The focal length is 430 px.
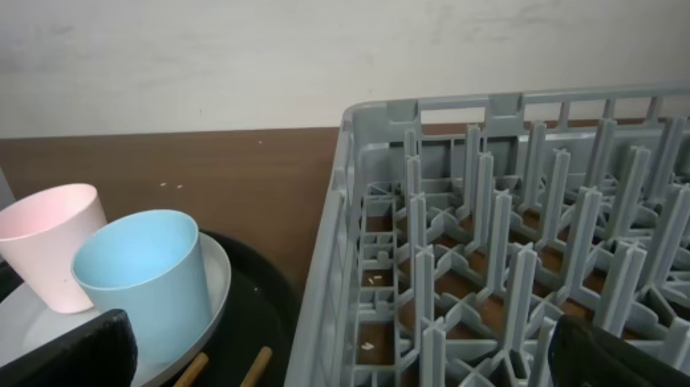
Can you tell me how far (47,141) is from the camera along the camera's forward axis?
2.334 ft

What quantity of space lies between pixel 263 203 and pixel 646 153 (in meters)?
0.350

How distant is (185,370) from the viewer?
0.295m

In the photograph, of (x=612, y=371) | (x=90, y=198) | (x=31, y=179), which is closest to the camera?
(x=612, y=371)

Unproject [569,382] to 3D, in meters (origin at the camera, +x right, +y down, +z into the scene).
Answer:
(0.045, 0.038, 0.089)

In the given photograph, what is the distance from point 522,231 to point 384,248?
4.65 inches

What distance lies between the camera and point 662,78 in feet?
1.776

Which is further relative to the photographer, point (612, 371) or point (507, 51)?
point (507, 51)

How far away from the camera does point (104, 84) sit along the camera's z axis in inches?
25.67

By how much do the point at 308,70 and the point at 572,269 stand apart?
42.7 cm

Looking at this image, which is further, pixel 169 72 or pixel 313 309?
pixel 169 72

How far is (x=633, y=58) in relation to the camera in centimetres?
53.3

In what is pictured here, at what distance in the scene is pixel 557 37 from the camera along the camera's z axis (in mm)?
533

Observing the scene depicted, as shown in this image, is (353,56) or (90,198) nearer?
(90,198)

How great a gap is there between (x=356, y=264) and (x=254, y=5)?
401mm

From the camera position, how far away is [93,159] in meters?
0.626

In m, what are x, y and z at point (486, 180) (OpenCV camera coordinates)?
(0.110, -0.010, 0.340)

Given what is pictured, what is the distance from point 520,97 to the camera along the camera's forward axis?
1.318ft

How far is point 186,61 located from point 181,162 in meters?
0.153

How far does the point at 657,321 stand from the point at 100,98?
74.1 centimetres

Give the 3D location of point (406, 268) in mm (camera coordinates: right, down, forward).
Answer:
(48, 59, 343)

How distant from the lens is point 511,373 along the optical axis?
9.97 inches

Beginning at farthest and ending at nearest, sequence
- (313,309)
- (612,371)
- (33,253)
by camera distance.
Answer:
(33,253)
(313,309)
(612,371)
